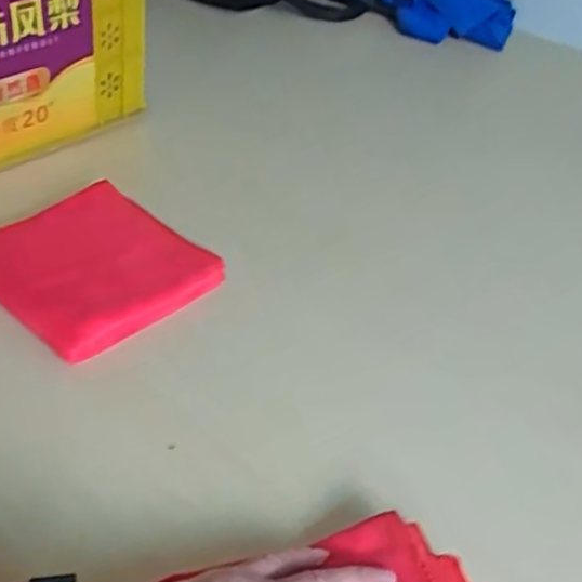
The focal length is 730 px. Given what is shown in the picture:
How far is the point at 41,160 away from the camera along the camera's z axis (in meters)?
0.835

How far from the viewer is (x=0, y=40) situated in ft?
2.370

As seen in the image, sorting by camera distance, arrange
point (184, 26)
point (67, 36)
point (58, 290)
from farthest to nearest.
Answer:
point (184, 26)
point (67, 36)
point (58, 290)

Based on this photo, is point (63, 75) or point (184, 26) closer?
point (63, 75)

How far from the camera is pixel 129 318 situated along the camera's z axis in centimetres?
58.2

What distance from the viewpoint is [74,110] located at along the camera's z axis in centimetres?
84.6

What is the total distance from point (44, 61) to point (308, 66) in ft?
2.006

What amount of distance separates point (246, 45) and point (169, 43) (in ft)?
0.605

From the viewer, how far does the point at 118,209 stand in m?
0.693

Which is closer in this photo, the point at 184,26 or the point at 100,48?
the point at 100,48

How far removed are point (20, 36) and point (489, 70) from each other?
87.1 cm

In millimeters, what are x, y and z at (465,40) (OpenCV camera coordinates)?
(329, -473, 1384)

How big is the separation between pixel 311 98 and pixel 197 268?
696 mm

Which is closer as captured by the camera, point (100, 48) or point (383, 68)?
point (100, 48)

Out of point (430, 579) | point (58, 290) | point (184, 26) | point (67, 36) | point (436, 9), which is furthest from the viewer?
point (436, 9)

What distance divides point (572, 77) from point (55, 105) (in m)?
0.871

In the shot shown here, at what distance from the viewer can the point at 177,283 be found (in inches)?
24.00

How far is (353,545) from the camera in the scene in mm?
439

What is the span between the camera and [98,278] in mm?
602

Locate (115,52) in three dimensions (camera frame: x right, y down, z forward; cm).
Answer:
(-21.3, -29.0, 87.4)

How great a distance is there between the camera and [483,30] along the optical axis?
139.3cm

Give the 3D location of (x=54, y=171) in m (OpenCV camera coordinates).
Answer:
(-0.279, -0.141, 0.851)

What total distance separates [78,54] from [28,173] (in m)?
0.147
